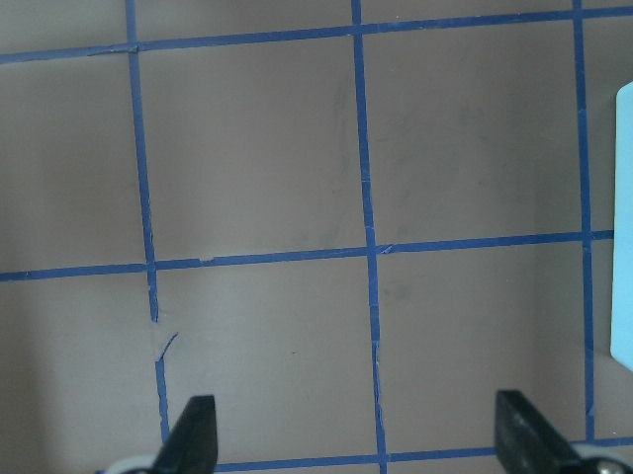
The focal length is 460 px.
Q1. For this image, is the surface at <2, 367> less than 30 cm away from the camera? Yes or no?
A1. no

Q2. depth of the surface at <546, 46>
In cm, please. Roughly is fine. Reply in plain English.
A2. Roughly 49 cm from the viewpoint.

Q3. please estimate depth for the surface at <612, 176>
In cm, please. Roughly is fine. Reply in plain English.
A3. Close to 50 cm.

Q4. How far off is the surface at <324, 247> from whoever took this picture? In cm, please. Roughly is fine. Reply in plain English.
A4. I'd say 51 cm.

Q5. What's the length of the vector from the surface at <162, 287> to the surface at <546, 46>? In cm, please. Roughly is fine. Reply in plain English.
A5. Estimated: 50 cm.

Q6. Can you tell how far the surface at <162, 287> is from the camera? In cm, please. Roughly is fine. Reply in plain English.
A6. That's 51 cm.

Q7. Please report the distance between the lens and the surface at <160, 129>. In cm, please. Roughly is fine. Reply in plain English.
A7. I'd say 50 cm.

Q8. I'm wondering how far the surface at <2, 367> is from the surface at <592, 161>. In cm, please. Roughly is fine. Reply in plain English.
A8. ~70 cm

